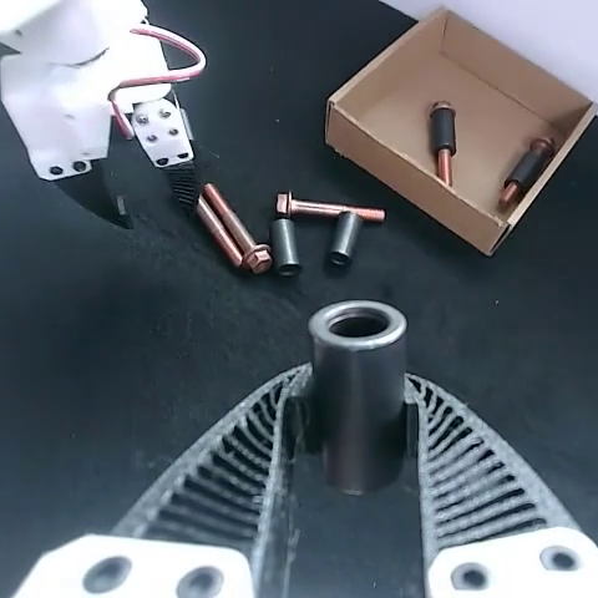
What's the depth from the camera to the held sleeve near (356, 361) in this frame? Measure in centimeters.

11.2 cm.

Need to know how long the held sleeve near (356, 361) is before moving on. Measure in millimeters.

43 mm.

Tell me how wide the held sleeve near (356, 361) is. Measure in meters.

0.021 m.

